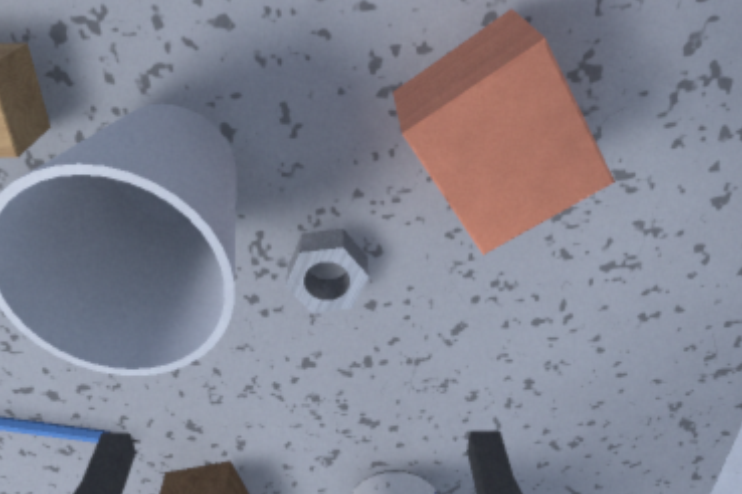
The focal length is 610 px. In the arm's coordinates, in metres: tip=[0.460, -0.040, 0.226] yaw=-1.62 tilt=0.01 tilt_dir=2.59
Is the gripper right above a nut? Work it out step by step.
Nut: pixel (326, 288)
Going straight down, the gripper lands at: (318, 175)
Gap right in the image ≈ 0.003 m
Gap up in the image ≈ -0.052 m
Image right, in the arm's axes = (cos(yaw), sin(yaw)) = (cos(-1.62), sin(-1.62)) = (-0.049, -0.999)
Image up, in the arm's axes = (-sin(yaw), cos(yaw)) = (0.999, -0.049)
Move = gap right × image right + gap up × image up = 0.003 × (-0.049, -0.999) + (-0.052) × (0.999, -0.049) = (-0.052, 0.000) m
Goal = tip + move = (0.460, -0.040) + (-0.052, 0.000) = (0.408, -0.040) m
Length of the move = √((-0.052)² + 0.000²) = 0.052 m
Lined up (within 0.02 m)? 0.052 ≥ 0.02, so no
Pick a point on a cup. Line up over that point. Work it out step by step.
Cup: pixel (121, 245)
Going straight down, the gripper lands at: (318, 175)
Gap right in the image ≈ -0.079 m
Gap up in the image ≈ -0.016 m
Image right, in the arm's axes = (cos(yaw), sin(yaw)) = (cos(-1.62), sin(-1.62)) = (-0.049, -0.999)
Image up, in the arm's axes = (-sin(yaw), cos(yaw)) = (0.999, -0.049)
Move = gap right × image right + gap up × image up = -0.079 × (-0.049, -0.999) + (-0.016) × (0.999, -0.049) = (-0.012, 0.080) m
Goal = tip + move = (0.460, -0.040) + (-0.012, 0.080) = (0.448, 0.040) m
Length of the move = √((-0.012)² + 0.080²) = 0.081 m
Already lined up (within 0.02 m)? 0.081 ≥ 0.02, so no
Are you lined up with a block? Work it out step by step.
Block: pixel (501, 133)
Going straight down, the gripper lands at: (318, 175)
Gap right in the image ≈ 0.061 m
Gap up in the image ≈ 0.034 m
Image right, in the arm's axes = (cos(yaw), sin(yaw)) = (cos(-1.62), sin(-1.62)) = (-0.049, -0.999)
Image up, in the arm's axes = (-sin(yaw), cos(yaw)) = (0.999, -0.049)
Move = gap right × image right + gap up × image up = 0.061 × (-0.049, -0.999) + 0.034 × (0.999, -0.049) = (0.031, -0.063) m
Goal = tip + move = (0.460, -0.040) + (0.031, -0.063) = (0.491, -0.103) m
Length of the move = √(0.031² + (-0.063)²) = 0.070 m
Lined up (within 0.02 m)? 0.070 ≥ 0.02, so no
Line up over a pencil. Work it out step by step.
Pencil: pixel (39, 428)
Going straight down, the gripper lands at: (318, 175)
Gap right in the image ≈ -0.162 m
Gap up in the image ≈ -0.147 m
Image right, in the arm's axes = (cos(yaw), sin(yaw)) = (cos(-1.62), sin(-1.62)) = (-0.049, -0.999)
Image up, in the arm's axes = (-sin(yaw), cos(yaw)) = (0.999, -0.049)
Move = gap right × image right + gap up × image up = -0.162 × (-0.049, -0.999) + (-0.147) × (0.999, -0.049) = (-0.139, 0.169) m
Goal = tip + move = (0.460, -0.040) + (-0.139, 0.169) = (0.321, 0.129) m
Length of the move = √((-0.139)² + 0.169²) = 0.219 m
Already lined up (within 0.02 m)? 0.219 ≥ 0.02, so no
